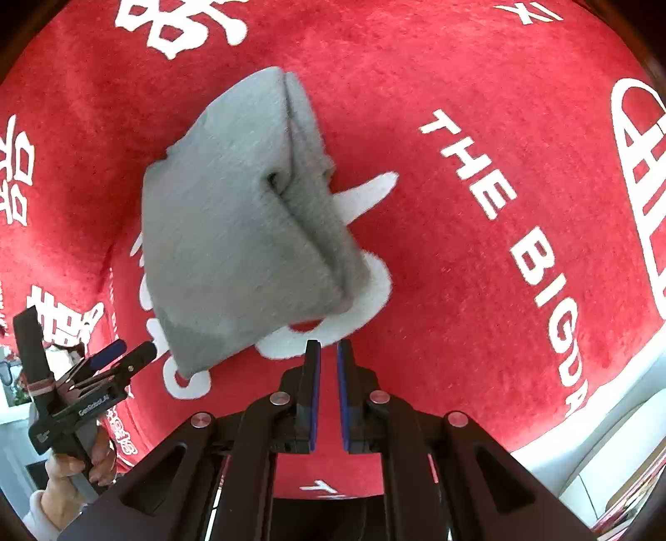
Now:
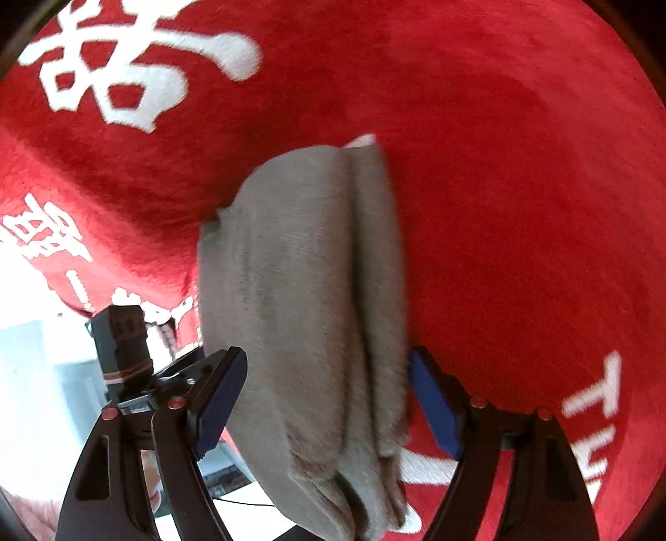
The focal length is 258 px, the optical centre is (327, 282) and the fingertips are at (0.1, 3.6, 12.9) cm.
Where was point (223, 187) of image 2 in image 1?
[183, 122]
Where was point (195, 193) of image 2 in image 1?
[164, 121]
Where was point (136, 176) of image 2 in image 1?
[138, 90]
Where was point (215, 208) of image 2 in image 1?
[167, 147]
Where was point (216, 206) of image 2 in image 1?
[168, 144]
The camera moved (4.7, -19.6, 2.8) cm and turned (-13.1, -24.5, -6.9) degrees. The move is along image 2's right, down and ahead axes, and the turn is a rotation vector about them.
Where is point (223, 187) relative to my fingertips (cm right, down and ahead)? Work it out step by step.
Match in image 1: (183, 122)
Lens distortion: too large to triangulate
Depth by eye ≈ 21.7 cm
Right of the camera ≈ -9.8 cm
Down from the camera ≈ -9.0 cm
Offset = (right, down, depth) - fingertips = (-9.8, -9.0, 21.7) - (0.1, 3.6, 12.9) = (-9.9, -12.6, 8.8) cm
Would closing now pinch that exact spot? no
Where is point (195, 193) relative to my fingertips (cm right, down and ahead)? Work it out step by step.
Match in image 1: (164, 121)
Lens distortion: too large to triangulate
Depth by eye ≈ 20.9 cm
Right of the camera ≈ -12.4 cm
Down from the camera ≈ -8.4 cm
Offset = (right, down, depth) - fingertips = (-12.4, -8.4, 20.9) - (0.1, 3.6, 12.9) = (-12.5, -12.0, 8.0) cm
Would closing now pinch that exact spot? no
